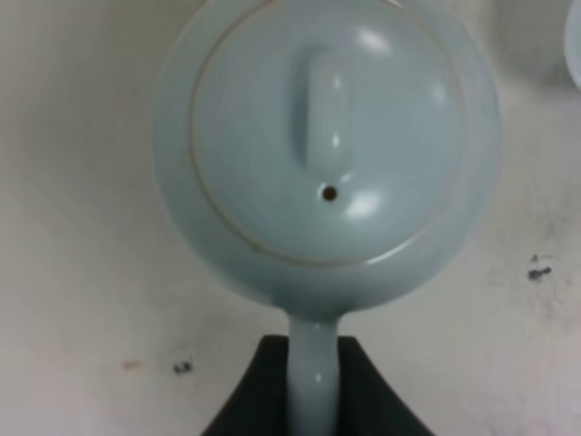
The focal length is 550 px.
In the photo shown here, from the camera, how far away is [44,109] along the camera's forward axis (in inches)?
10.74

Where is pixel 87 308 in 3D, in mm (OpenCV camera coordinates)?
(-102, 47, 280)

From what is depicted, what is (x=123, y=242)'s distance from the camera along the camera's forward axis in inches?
10.65

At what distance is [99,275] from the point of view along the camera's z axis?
276 mm

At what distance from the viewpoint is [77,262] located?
278 millimetres

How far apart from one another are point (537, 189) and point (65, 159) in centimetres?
21.6

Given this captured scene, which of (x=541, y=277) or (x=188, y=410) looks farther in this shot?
(x=188, y=410)

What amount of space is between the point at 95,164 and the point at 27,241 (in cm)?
5.6

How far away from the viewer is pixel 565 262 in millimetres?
225

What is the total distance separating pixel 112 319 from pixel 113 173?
73 millimetres

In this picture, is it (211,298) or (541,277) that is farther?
(211,298)

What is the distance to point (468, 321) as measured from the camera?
236 mm

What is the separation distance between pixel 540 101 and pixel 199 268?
6.46 inches

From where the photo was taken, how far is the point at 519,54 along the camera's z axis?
8.63 inches

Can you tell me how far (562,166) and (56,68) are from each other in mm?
231

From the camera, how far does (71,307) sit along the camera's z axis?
282mm

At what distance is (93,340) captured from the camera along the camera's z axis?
0.281 m

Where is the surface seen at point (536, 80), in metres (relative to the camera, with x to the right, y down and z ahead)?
(0.097, -0.053, 0.219)

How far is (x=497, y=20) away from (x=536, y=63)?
23 millimetres

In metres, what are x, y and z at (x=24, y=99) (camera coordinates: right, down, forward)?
(-0.131, -0.057, 0.275)

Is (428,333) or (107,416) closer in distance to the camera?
(428,333)
